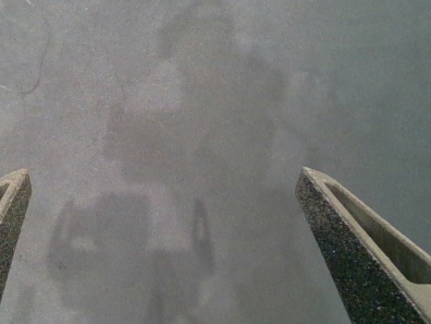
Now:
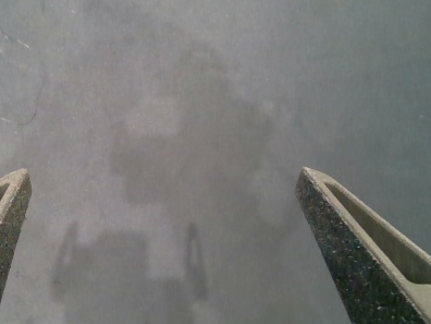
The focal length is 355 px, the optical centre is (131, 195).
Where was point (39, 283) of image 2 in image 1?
[43, 267]
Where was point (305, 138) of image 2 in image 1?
[338, 114]
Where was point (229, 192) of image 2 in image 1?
[251, 173]
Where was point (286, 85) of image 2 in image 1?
[321, 53]
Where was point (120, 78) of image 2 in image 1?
[134, 41]
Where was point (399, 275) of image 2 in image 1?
on the gripper
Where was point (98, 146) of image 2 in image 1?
[108, 119]
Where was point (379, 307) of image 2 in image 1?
on the gripper
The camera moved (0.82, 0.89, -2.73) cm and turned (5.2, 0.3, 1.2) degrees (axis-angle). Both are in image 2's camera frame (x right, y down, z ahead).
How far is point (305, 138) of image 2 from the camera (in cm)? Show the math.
Same point in image 1: (338, 114)
Lens distortion: small
With the camera's turn undone = (338, 114) rotated by (-5.2, -0.3, -1.2) degrees = (331, 143)
Shift in x = 331 - 305 = 26 px
Pixels from centre = 331 - 131 = 200 px
Depth = (focal length * move right - pixels from centre * move ahead) / shift = (355 * 0.82 - 200 * (-2.73)) / 26 = (291.1 - (-546)) / 26 = 837.1 / 26 = 32.2 cm
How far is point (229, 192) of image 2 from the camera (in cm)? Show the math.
Same point in image 1: (251, 173)
Lens distortion: small
With the camera's turn undone = (251, 173) rotated by (-5.2, -0.3, -1.2) degrees = (249, 203)
Shift in x = 249 - 229 = 20 px
Pixels from centre = 249 - 131 = 118 px
Depth = (focal length * move right - pixels from centre * move ahead) / shift = (355 * 0.82 - 118 * (-2.73)) / 20 = (291.1 - (-322.14)) / 20 = 613.24 / 20 = 30.7 cm
